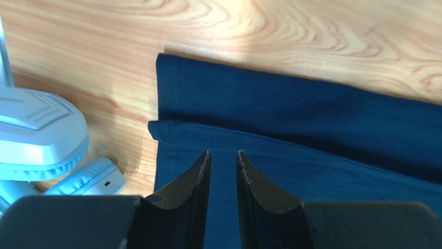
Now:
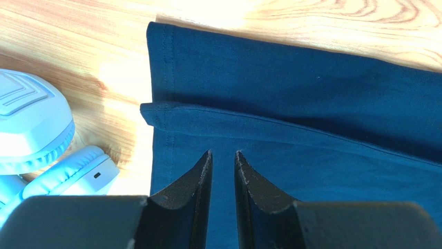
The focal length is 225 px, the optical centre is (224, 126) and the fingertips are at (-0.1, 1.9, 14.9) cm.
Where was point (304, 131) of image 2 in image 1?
[291, 146]
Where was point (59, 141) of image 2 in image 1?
[77, 153]
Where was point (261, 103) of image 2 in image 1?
[253, 122]
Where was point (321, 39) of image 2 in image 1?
[303, 68]
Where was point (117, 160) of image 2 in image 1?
[124, 171]
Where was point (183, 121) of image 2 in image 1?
[185, 136]
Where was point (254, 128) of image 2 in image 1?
[247, 143]
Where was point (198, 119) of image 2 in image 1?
[198, 135]
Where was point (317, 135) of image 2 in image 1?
[302, 150]
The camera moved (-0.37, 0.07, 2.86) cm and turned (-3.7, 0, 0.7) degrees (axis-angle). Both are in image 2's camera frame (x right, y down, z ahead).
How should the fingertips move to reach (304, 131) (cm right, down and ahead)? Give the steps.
Same point in image 1: (291, 146)
Lens distortion: small
Corrected for the turn = (291, 146) rotated by (3.7, 0, -0.7) degrees = (291, 131)
Disparity in x = 291 − 304 = -13 px
Pixels from centre = 291 − 224 = 67 px
Depth = (focal length × move right − pixels from centre × move ahead) / disparity = (225 × (-0.37) − 67 × 2.86) / (-13) = (-83.25 − 191.62) / (-13) = -274.87 / (-13) = 21.1 cm
Right of the camera = (x − centre x) × depth / focal length = (304 − 224) × 21.1 / 225 = 7.5 cm
Down from the camera = (y − centre y) × depth / focal length = (131 − 126) × 21.1 / 225 = 0.5 cm
Offset = (right, down, depth) − fingertips = (7.5, 0.5, 21.1) − (-0.1, 1.9, 14.9) = (7.6, -1.4, 6.2) cm
Would closing now pinch that exact spot? no
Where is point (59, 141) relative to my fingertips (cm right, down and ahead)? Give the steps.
Same point in image 1: (77, 153)
Lens distortion: small
Corrected for the turn = (77, 153) rotated by (3.7, 0, -0.7) degrees = (78, 140)
Disparity in x = 78 − 59 = 19 px
Pixels from centre = 78 − 224 = -146 px
Depth = (focal length × move right − pixels from centre × move ahead) / disparity = (225 × (-0.37) − (-146) × 2.86) / 19 = (-83.25 − (-417.56)) / 19 = 334.31 / 19 = 17.6 cm
Right of the camera ≈ -13.1 cm
Down from the camera ≈ 1.2 cm
Offset = (right, down, depth) − fingertips = (-13.1, 1.2, 17.6) − (-0.1, 1.9, 14.9) = (-13.0, -0.7, 2.7) cm
Would closing now pinch that exact spot? no
